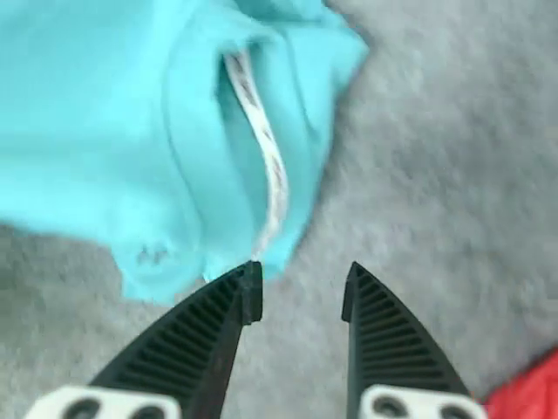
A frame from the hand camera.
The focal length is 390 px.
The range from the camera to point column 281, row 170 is 20.4 cm.
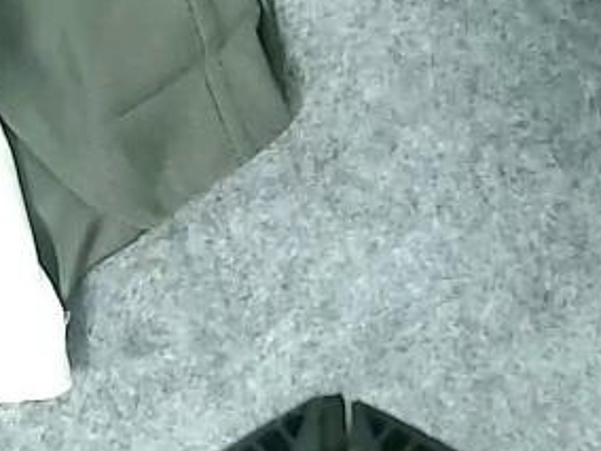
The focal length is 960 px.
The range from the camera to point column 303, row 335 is 22.9 cm.
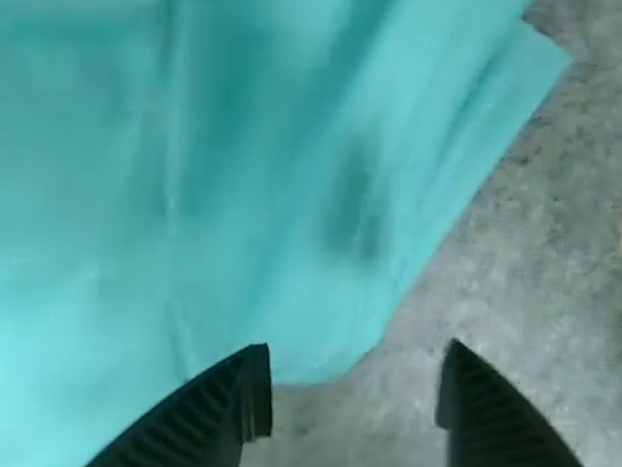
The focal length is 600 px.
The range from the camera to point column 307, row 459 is 18.8 cm.
